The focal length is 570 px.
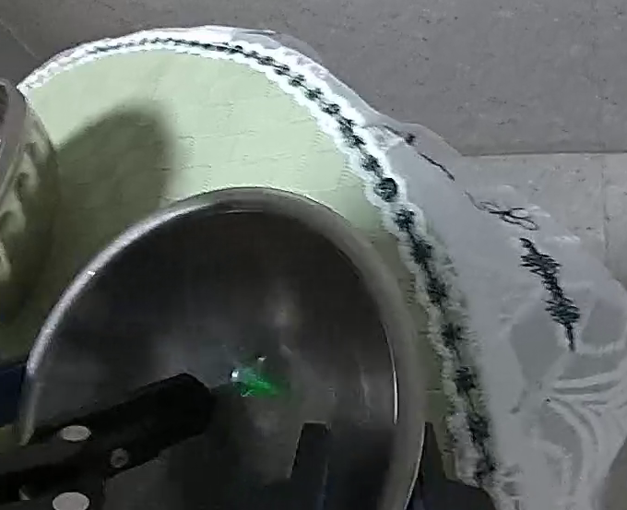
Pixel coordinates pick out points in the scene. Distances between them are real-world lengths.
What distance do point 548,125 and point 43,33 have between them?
123.2cm

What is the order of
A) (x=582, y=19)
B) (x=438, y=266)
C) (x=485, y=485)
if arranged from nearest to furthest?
(x=485, y=485) → (x=438, y=266) → (x=582, y=19)

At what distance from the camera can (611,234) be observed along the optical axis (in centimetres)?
109.5

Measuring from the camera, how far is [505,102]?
3.825 feet

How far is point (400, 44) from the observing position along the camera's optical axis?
3.612 feet

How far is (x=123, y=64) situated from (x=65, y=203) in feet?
0.317

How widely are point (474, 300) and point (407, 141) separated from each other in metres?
0.074

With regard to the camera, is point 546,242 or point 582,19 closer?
point 546,242

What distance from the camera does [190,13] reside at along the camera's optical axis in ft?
3.746

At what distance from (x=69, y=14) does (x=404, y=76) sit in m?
0.793

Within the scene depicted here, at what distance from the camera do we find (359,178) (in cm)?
18.7

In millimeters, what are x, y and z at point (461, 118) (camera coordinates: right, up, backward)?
(329, 313, -1245)

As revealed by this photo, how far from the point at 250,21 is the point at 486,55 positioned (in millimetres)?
488

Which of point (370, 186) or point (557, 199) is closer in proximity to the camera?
point (370, 186)

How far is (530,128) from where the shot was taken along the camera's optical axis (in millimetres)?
1208

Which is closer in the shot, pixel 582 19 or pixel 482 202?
pixel 482 202

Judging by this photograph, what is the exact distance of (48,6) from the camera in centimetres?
117.5

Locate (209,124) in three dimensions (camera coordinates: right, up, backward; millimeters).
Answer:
(-45, 56, -241)

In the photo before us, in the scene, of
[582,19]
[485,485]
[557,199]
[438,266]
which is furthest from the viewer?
[557,199]

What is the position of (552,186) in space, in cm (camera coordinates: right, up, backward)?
(53.4, 16.1, -120.9)

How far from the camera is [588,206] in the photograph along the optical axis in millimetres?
1147

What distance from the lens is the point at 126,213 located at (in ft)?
0.784

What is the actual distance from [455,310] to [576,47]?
3.389 ft
